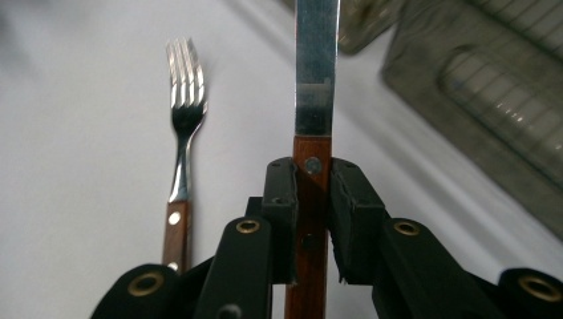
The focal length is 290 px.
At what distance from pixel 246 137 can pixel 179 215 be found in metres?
0.060

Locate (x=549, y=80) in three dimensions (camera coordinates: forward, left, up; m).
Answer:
(0.098, -0.091, 0.027)

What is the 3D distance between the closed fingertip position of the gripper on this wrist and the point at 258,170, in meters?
0.064

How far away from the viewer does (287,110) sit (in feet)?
0.601

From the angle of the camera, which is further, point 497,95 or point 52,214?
point 52,214

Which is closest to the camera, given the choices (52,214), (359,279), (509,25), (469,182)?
(359,279)

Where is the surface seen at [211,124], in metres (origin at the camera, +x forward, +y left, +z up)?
(0.187, 0.045, 0.023)

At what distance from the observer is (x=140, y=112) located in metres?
0.197

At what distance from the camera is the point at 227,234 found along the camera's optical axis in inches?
2.54

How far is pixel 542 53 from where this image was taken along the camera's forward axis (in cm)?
9.4

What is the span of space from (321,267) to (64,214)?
0.566ft

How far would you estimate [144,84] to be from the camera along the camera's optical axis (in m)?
0.204

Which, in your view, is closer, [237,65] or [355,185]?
[355,185]

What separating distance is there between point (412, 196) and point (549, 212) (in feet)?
0.195

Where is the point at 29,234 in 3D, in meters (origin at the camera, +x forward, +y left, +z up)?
(0.177, 0.155, -0.046)

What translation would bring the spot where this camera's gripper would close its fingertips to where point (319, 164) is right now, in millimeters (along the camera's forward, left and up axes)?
(-24, -3, 5)

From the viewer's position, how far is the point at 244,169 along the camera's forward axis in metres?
0.174

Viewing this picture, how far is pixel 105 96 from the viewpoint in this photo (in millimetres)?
205

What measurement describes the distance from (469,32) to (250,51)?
135 mm

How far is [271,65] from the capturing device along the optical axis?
196mm

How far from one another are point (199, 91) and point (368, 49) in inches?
4.57

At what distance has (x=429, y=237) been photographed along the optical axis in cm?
6.4

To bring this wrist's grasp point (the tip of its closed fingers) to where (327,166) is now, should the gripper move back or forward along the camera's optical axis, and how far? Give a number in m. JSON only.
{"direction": "back", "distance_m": 0.024}

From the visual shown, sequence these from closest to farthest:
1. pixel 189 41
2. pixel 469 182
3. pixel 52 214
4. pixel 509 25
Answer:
pixel 509 25
pixel 469 182
pixel 52 214
pixel 189 41

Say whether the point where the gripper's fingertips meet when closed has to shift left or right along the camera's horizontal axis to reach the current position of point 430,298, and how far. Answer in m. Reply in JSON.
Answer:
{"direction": "right", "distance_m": 0.016}

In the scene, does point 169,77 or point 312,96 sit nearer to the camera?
point 312,96

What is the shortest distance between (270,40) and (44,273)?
0.202 m
